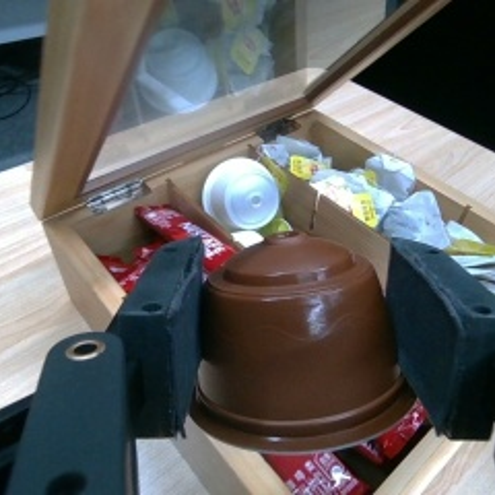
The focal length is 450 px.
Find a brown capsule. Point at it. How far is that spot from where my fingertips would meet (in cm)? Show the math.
Where the fingertips would meet: at (290, 277), depth ~ 11.4 cm
Brown capsule: at (295, 341), depth ~ 7.4 cm
Forward = object depth - fingertip depth = 7.4 - 11.4 = -4.0 cm
Right of the fingertips ~ -0.2 cm
Down from the fingertips ~ 0.8 cm
Distance = sqrt(forward**2 + right**2 + down**2) = sqrt((-4.0)**2 + (-0.2)**2 + 0.8**2) = 4.1 cm
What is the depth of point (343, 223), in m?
0.284
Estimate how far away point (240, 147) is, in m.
0.322
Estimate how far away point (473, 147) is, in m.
0.480
